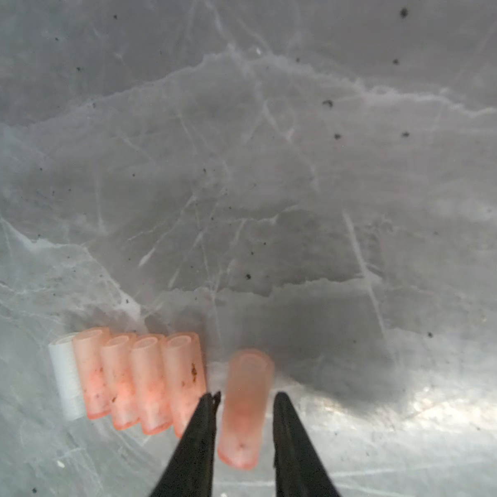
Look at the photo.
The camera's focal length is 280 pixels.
camera fixed. does the translucent orange cap at (116, 351) move left or right to get centred horizontally? Answer: Right
can you tell me if the pinkish-orange pen cap at (243, 427) is down or up from the pale orange cap at (146, 349) in the picture? Answer: Down
Going by the photo, to move the translucent orange cap at (116, 351) to where the pinkish-orange pen cap at (243, 427) is, would you go right or left? Answer: Right
To bring the pale orange cap at (146, 349) to the pinkish-orange pen cap at (243, 427), should the robot move it toward the left or the right side of the image? Answer: Right
In the photo, compared with the translucent orange cap at (116, 351), is the pinkish-orange pen cap at (243, 427) down or up? Answer: Down
